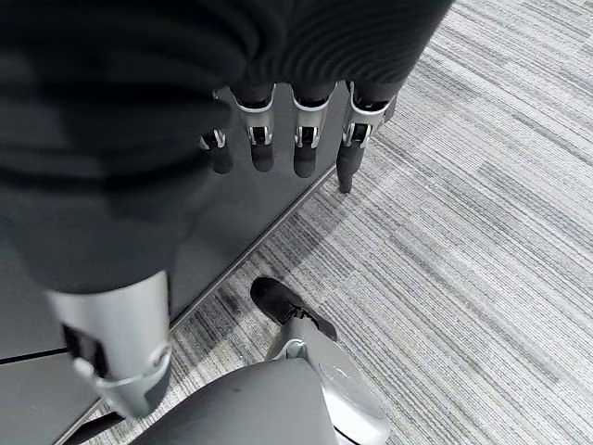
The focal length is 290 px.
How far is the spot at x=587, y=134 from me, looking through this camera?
0.548 m
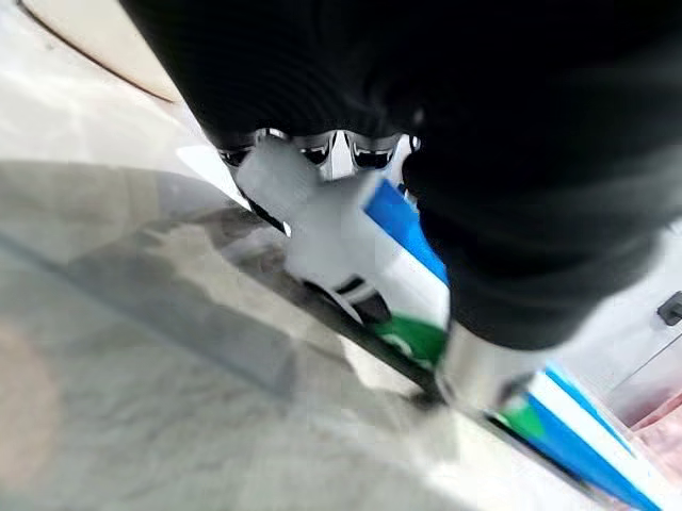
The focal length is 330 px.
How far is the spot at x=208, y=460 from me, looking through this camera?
0.077 m
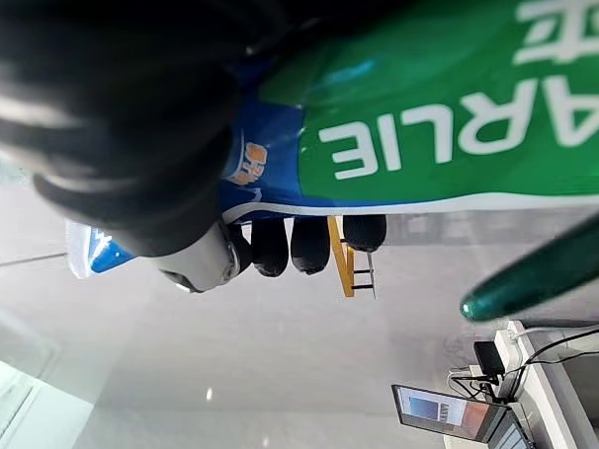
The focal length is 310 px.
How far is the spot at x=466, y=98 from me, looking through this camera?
0.076 m
